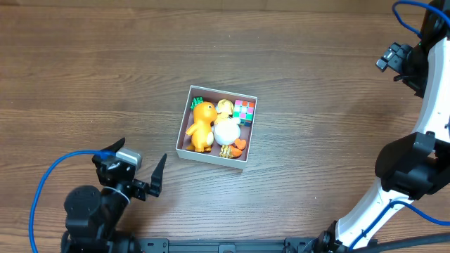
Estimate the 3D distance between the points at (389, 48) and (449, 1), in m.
0.159
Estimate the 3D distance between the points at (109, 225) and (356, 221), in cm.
47.3
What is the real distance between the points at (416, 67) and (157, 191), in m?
0.591
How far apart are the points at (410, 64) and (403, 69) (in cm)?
3.5
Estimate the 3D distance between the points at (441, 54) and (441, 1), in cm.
16.4
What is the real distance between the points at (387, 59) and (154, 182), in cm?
58.9
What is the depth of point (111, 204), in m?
0.587
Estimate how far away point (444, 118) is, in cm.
48.8
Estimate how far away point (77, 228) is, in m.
0.498
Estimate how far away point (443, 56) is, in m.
0.522
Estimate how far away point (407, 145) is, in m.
0.494
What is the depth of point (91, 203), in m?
0.510
